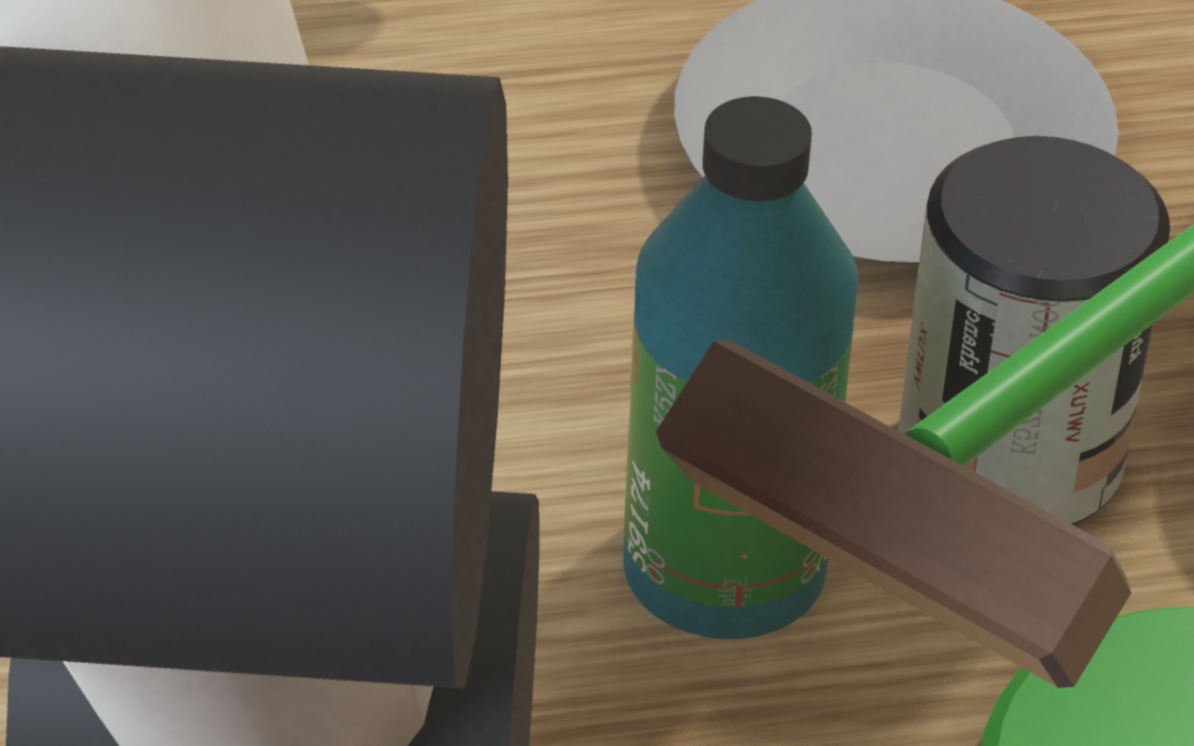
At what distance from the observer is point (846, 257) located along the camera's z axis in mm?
963

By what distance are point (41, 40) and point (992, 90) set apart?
2.175ft

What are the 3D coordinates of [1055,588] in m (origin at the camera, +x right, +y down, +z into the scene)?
(0.084, 0.040, 0.611)

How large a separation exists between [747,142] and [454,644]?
411 millimetres

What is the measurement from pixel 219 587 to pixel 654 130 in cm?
69.6

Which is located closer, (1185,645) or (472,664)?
(472,664)

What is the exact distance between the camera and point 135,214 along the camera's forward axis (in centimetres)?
51.7

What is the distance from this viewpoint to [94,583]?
525 millimetres

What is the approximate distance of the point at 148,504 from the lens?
516 millimetres

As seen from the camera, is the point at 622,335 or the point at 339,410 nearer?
the point at 339,410

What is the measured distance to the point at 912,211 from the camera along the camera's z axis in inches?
46.07

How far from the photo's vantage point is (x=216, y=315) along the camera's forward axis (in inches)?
20.14

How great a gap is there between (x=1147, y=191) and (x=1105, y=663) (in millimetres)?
144

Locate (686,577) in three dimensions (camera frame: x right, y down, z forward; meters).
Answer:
(0.027, 0.062, 1.016)

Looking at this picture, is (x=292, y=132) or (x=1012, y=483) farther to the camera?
(x=1012, y=483)

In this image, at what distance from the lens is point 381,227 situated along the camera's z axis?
51.6cm

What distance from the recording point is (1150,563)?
3.473ft
